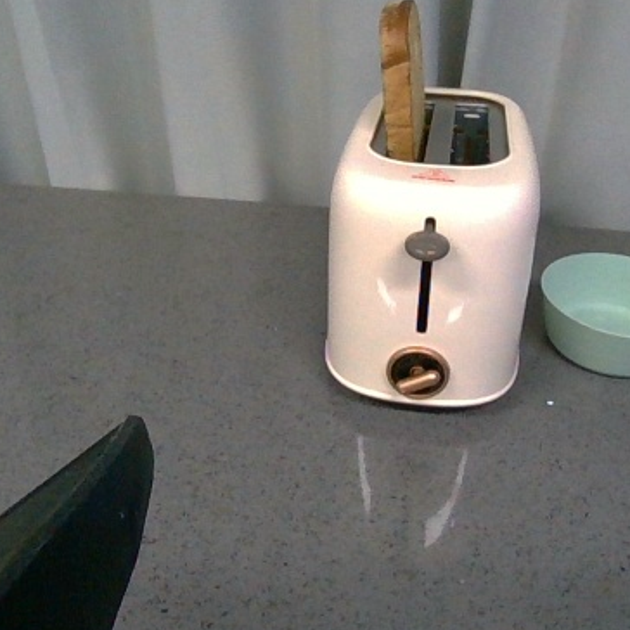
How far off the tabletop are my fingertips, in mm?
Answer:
234
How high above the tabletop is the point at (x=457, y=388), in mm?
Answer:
35
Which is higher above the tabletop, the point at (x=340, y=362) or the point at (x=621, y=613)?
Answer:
point at (x=340, y=362)
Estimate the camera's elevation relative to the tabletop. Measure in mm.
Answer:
305
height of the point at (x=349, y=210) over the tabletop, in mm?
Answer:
145
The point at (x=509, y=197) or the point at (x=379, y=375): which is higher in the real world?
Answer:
point at (x=509, y=197)
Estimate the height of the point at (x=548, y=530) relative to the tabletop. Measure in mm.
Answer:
0
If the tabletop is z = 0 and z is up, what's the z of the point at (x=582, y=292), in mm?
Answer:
19
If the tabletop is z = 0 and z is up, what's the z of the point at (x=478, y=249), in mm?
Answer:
133
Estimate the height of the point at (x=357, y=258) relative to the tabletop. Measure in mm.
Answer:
119
